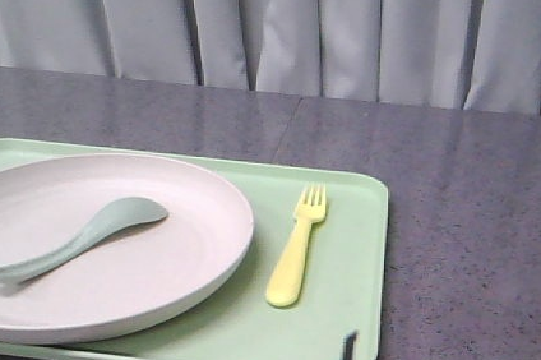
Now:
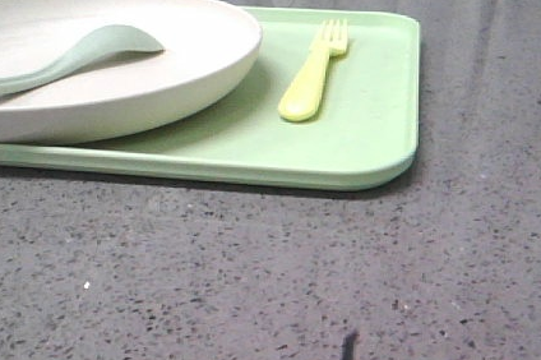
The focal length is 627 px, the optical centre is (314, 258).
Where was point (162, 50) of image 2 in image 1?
[167, 215]
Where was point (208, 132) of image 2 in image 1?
[206, 318]
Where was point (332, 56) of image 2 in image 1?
[313, 224]
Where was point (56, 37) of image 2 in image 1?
[72, 197]
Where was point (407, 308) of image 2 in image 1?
out of view
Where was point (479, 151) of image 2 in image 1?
[429, 345]
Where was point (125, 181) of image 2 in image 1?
out of view
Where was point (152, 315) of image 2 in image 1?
out of view
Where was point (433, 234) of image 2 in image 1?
out of view
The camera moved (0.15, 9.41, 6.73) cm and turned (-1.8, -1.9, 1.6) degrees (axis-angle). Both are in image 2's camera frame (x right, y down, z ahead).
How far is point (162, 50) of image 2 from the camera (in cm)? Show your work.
In image 1: (167, 215)
Lens distortion: small
With the camera's turn undone = (167, 215) rotated by (1.8, 1.9, -1.6) degrees = (187, 199)
Shift in y = 199 - 50 = 149 px
Pixels from centre = 199 - 258 = -59 px
Depth = (focal length * move down - pixels from centre * move ahead) / shift = (627 * 9.41 - (-59) * 6.73) / 149 = (5900.07 - (-397.07)) / 149 = 6297.14 / 149 = 42.3 cm
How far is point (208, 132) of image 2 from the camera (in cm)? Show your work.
In image 1: (206, 318)
Lens distortion: small
With the camera's turn undone = (206, 318) rotated by (1.8, 1.9, -1.6) degrees = (229, 301)
Shift in y = 301 - 132 = 169 px
Pixels from centre = 301 - 258 = 43 px
Depth = (focal length * move down - pixels from centre * move ahead) / shift = (627 * 9.41 - 43 * 6.73) / 169 = (5900.07 - 289.39) / 169 = 5610.68 / 169 = 33.2 cm
